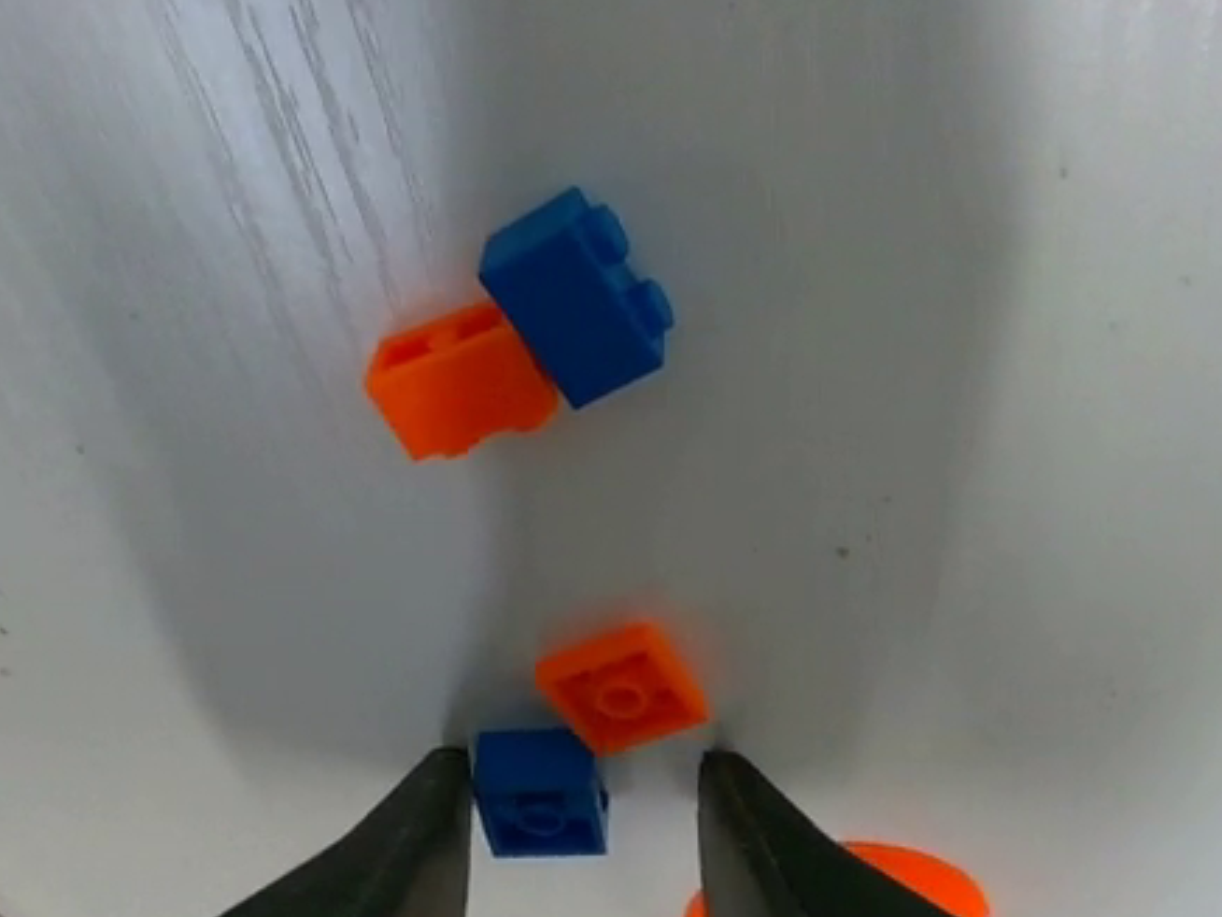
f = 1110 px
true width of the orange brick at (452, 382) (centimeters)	1.5
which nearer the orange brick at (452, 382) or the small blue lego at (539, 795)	orange brick
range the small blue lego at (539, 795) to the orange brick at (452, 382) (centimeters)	5.9
